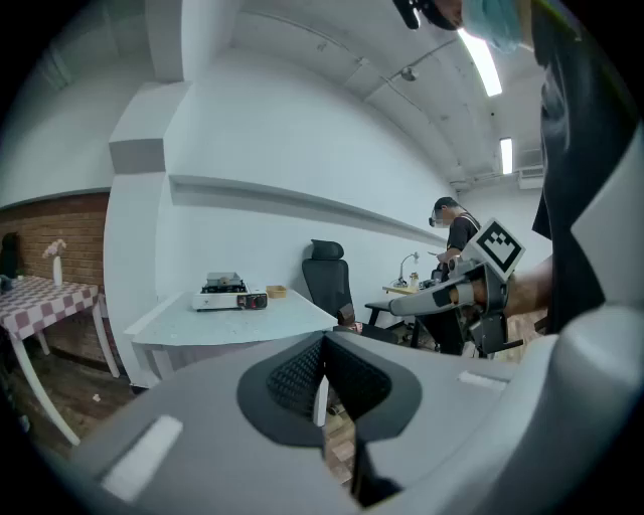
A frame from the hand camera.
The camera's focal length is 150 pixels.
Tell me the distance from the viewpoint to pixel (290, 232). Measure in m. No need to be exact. 1.14 m.
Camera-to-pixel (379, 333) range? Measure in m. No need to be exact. 1.01 m.
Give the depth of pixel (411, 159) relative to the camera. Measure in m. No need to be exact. 1.82 m.
